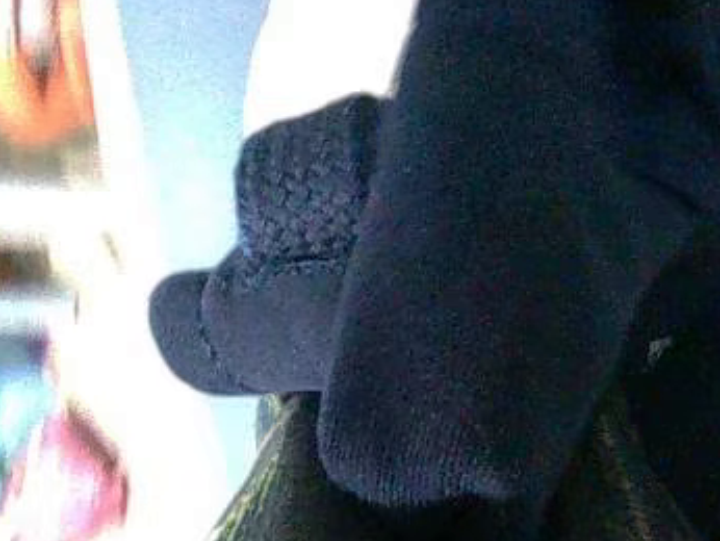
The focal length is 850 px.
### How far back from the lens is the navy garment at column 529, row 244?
0.065 metres

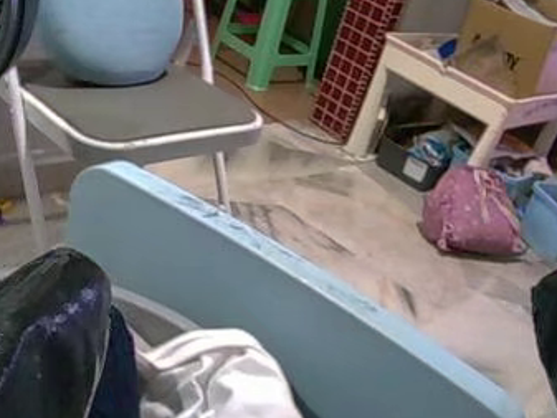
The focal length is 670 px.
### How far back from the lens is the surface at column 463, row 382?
0.417 metres

